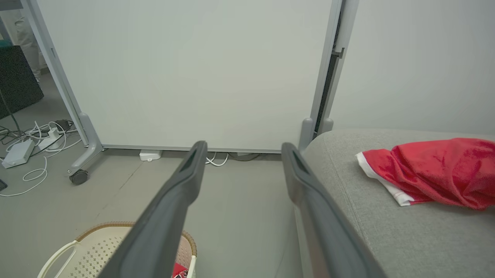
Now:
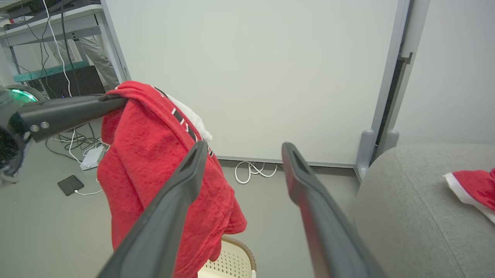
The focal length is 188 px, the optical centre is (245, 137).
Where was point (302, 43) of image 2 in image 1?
[247, 32]
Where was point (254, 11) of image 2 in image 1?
out of view
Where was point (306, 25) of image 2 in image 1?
[249, 14]
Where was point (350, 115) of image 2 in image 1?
[292, 105]
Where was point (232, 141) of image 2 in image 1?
[181, 130]
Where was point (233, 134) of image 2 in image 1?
[181, 123]
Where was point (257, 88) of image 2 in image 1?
[204, 76]
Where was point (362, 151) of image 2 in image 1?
[303, 138]
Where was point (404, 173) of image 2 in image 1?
[328, 154]
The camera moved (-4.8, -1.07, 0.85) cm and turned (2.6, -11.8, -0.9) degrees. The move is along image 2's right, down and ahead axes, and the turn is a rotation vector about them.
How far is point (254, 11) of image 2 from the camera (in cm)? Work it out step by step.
Match in image 1: out of view, so can't triangulate
Depth ≈ 57.5 cm
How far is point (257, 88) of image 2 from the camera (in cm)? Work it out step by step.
Match in image 1: (204, 76)
Lens distortion: small
Corrected for the turn = (204, 76) rotated by (-2.6, 11.8, 0.9) degrees = (244, 86)
Parallax in x = 244 - 257 = -13 px
Pixels from centre = 244 - 245 = -1 px
Depth = (focal length · move right - pixels from centre · move ahead) / parallax = (188 · (-4.8) - (-1) · 0.85) / (-13) = (-902.4 - (-0.85)) / (-13) = -901.55 / (-13) = 69.3 cm
